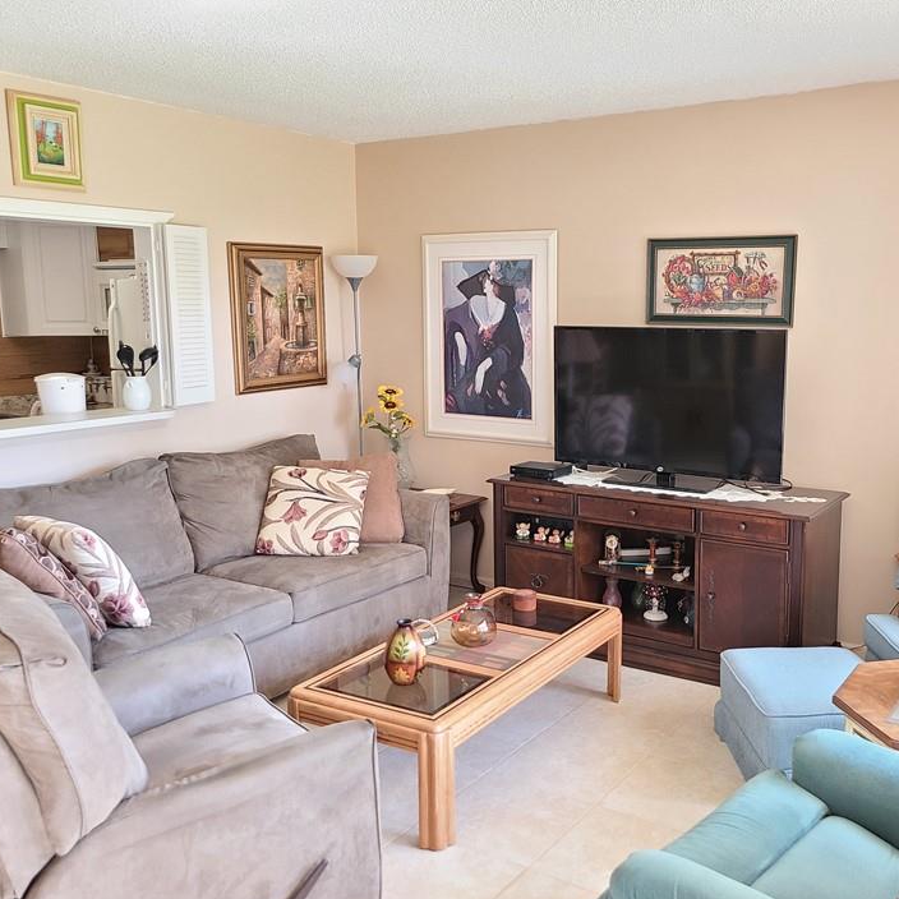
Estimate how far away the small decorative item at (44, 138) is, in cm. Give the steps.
Endpoints: (45, 95), (45, 186)
Physical size: about 37.2 cm
Size in pixels = 186 - 95 = 91 px
Focal length: about 980 px
Depth = focal length * physical size / size in pixels = 980 * 37.2 / 91 = 400.6 cm
